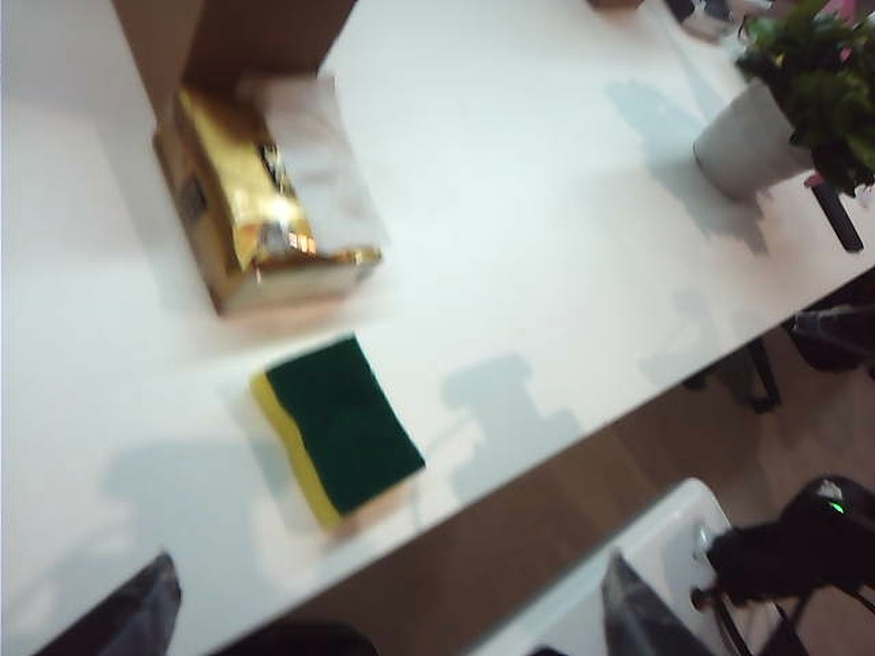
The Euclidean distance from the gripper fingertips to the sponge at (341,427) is 28.9 centimeters.
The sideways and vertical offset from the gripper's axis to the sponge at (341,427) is 5.9 centimeters left and 15.6 centimeters down.
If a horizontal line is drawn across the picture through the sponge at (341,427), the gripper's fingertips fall below it.
